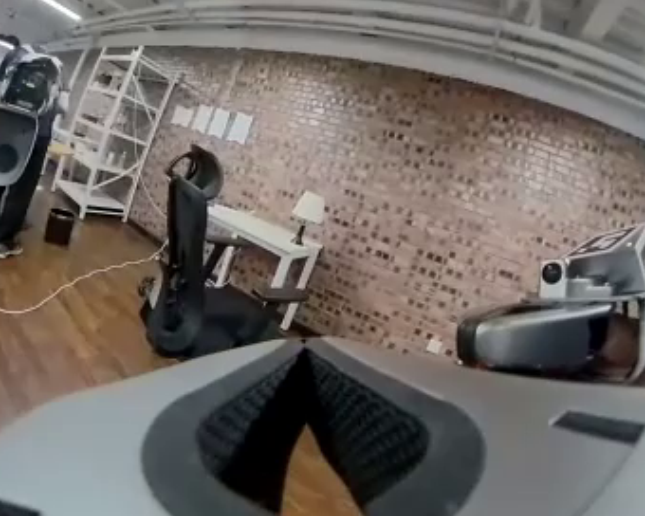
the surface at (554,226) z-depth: 1.73 m
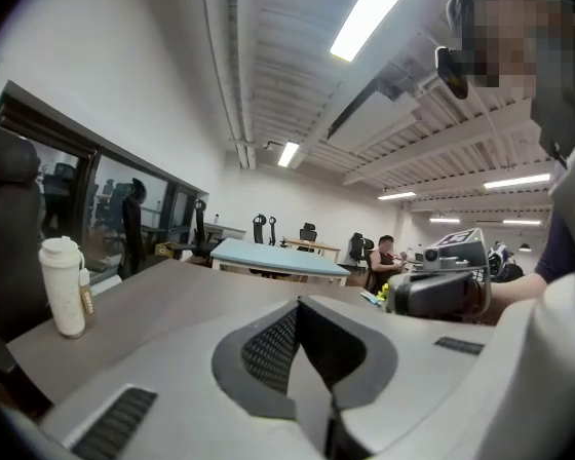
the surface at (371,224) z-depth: 4.82 m
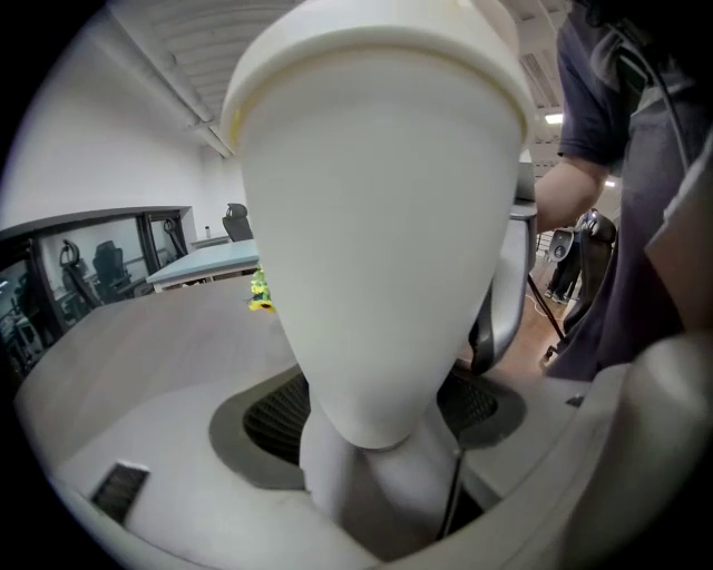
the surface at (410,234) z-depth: 0.08 m
